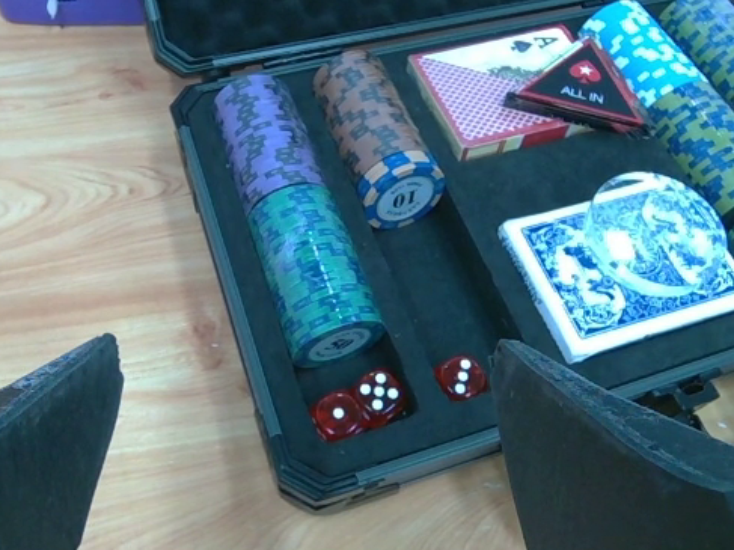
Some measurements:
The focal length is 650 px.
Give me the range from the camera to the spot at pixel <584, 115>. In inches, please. 12.5 in
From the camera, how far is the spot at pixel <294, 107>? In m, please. 0.309 m
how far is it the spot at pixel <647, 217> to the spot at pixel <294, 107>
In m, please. 0.165 m
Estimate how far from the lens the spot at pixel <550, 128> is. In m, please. 0.318 m
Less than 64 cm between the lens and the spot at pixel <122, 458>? yes
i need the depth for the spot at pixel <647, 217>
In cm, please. 29.1 cm
